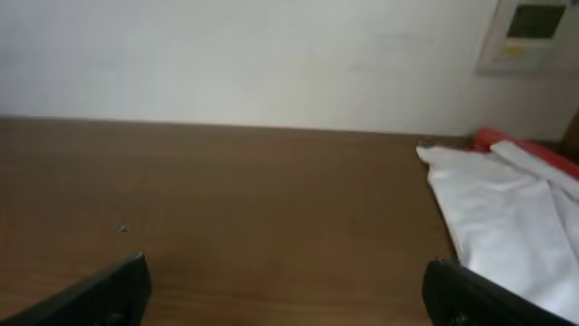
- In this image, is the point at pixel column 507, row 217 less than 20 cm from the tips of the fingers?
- no
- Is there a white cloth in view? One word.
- Yes
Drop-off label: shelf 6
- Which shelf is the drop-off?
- The drop-off is shelf 6.
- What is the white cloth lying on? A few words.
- The brown wooden surface.
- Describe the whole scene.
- A mostly bare brown wooden surface meets a pale wall, with a white cloth and something red at the right. Two dark gripper fingers show at the bottom, and a pale panel with a dark rectangle is on the wall at the upper right.
